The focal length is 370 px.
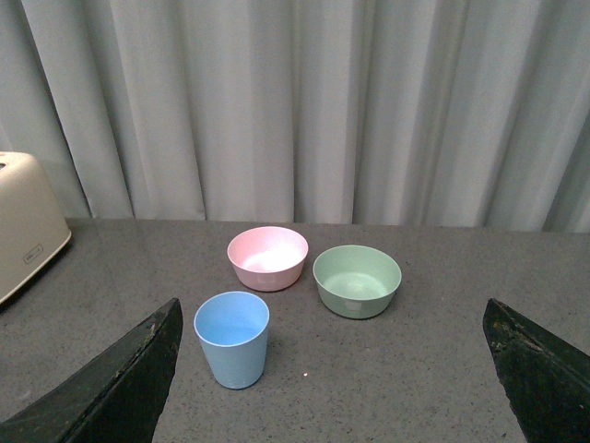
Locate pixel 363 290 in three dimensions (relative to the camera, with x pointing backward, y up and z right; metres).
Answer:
(-0.529, -0.093, 0.098)

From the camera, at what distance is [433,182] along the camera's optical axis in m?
0.703

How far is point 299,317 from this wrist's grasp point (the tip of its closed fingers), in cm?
40.2

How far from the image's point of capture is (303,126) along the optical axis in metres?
0.639

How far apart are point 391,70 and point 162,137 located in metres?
0.395

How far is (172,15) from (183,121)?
157 mm

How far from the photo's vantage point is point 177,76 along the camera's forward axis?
58.0 cm

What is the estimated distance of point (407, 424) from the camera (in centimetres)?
36.1

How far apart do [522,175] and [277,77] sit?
47.7cm

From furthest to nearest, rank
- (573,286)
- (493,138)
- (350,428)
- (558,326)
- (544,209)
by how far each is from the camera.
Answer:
(544,209), (493,138), (573,286), (558,326), (350,428)

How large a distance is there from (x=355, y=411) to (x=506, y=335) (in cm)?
32.7

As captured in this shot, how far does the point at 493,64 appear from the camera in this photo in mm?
566

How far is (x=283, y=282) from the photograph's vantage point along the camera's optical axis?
524 millimetres

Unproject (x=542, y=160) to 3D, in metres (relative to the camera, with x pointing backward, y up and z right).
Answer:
(-0.633, 0.114, 0.430)

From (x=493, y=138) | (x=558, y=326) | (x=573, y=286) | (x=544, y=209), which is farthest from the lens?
(x=544, y=209)

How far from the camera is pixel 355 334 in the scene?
18.18 inches

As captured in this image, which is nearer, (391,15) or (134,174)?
(391,15)

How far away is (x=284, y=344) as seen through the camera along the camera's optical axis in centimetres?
44.9

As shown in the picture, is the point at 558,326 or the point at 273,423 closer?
the point at 273,423

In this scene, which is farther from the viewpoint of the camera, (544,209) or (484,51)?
(544,209)

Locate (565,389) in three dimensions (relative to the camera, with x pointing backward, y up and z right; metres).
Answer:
(-0.073, -0.033, 0.054)

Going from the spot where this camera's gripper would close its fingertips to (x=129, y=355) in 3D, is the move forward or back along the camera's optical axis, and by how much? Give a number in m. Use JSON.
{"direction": "back", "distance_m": 0.025}

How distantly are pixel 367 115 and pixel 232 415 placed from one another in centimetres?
50.3

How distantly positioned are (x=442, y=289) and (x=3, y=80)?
0.749 m

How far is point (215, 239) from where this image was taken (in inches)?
25.92

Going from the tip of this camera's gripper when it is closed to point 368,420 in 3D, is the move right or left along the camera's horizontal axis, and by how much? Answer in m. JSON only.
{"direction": "right", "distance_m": 0.065}

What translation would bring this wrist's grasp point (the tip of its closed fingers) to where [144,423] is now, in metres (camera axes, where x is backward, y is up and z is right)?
(0.020, -0.021, -0.041)
